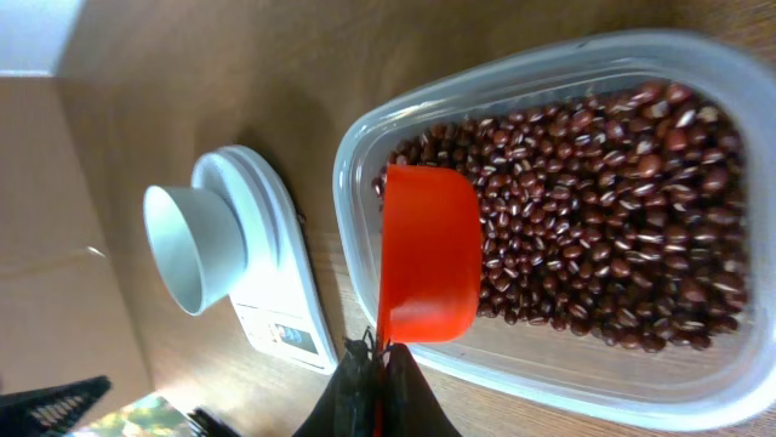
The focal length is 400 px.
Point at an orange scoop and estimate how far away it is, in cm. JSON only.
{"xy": [432, 237], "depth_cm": 11.1}
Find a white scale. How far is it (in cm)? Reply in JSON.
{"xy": [273, 296], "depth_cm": 37.4}
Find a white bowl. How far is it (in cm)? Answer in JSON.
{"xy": [192, 230], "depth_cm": 30.8}
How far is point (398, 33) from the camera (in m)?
0.23
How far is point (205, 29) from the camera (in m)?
0.39
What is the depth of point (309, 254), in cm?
35.6
